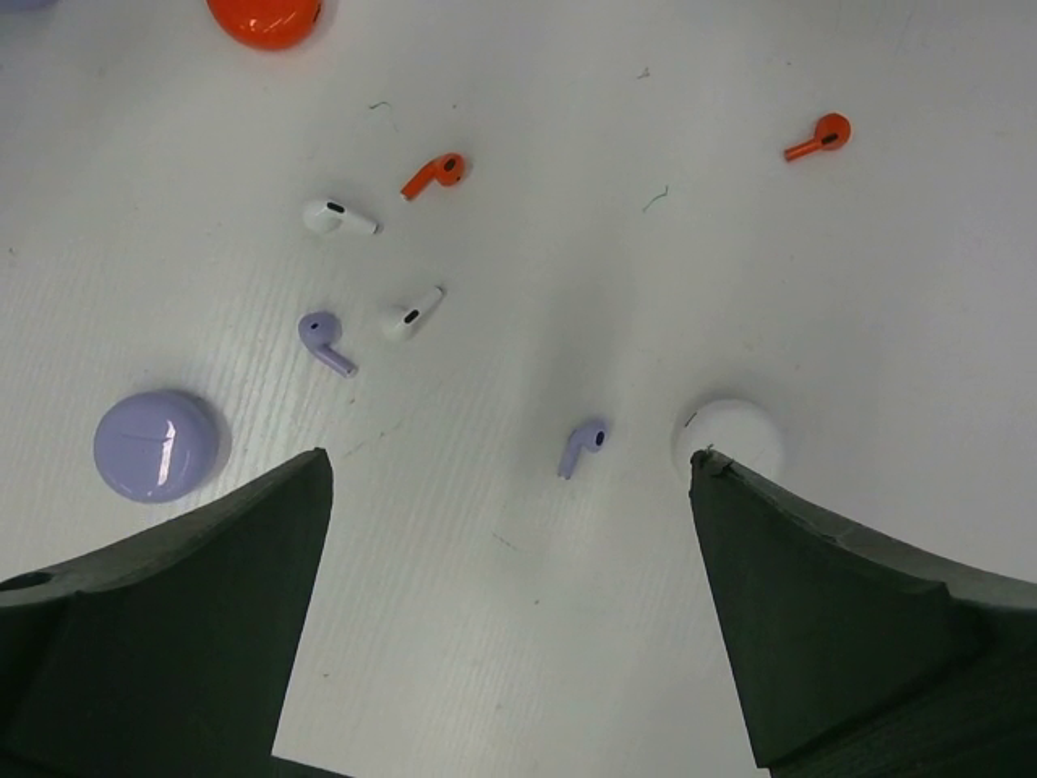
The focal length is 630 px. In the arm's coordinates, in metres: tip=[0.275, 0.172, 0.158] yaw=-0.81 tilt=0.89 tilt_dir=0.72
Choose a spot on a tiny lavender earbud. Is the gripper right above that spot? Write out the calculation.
Tiny lavender earbud: pixel (588, 436)
Spot straight below the gripper: (495, 426)
Gap right in the picture ≈ 0.043 m
Gap up in the picture ≈ -0.004 m
Picture right, in the arm's axes = (cos(yaw), sin(yaw)) = (cos(-0.81), sin(-0.81)) = (0.689, -0.724)
Picture up, in the arm's axes = (-sin(yaw), cos(yaw)) = (0.724, 0.689)
Move = gap right × picture right + gap up × picture up = 0.043 × (0.689, -0.724) + (-0.004) × (0.724, 0.689) = (0.027, -0.034) m
New position = tip + move = (0.275, 0.172) + (0.027, -0.034) = (0.302, 0.138) m
Distance to move = √(0.027² + (-0.034)²) = 0.043 m
Lined up (within 0.02 m)? 0.043 ≥ 0.02, so no
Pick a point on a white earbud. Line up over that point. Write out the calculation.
White earbud: pixel (401, 320)
Spot straight below the gripper: (495, 426)
Gap right in the picture ≈ -0.042 m
Gap up in the picture ≈ 0.048 m
Picture right, in the arm's axes = (cos(yaw), sin(yaw)) = (cos(-0.81), sin(-0.81)) = (0.689, -0.724)
Picture up, in the arm's axes = (-sin(yaw), cos(yaw)) = (0.724, 0.689)
Move = gap right × picture right + gap up × picture up = -0.042 × (0.689, -0.724) + 0.048 × (0.724, 0.689) = (0.006, 0.063) m
New position = tip + move = (0.275, 0.172) + (0.006, 0.063) = (0.281, 0.235) m
Distance to move = √(0.006² + 0.063²) = 0.063 m
Already lined up (within 0.02 m)? 0.063 ≥ 0.02, so no
